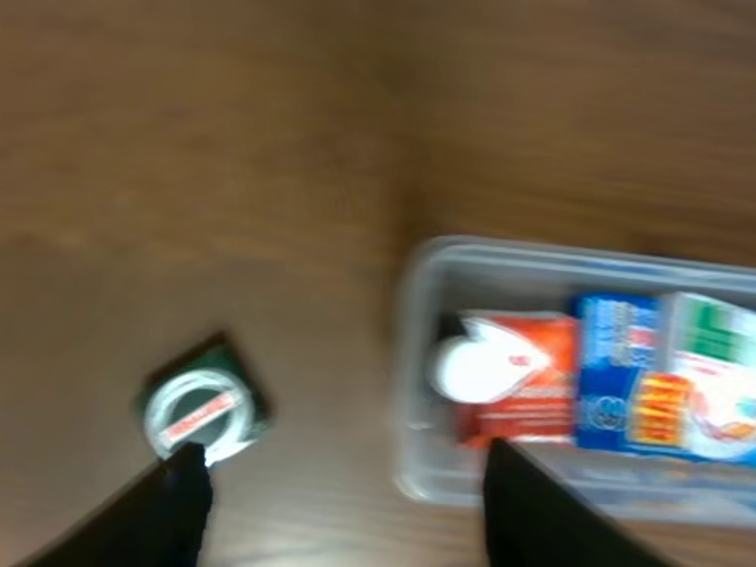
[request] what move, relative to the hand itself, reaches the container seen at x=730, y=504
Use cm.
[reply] right: 28 centimeters, down: 23 centimeters, forward: 18 centimeters
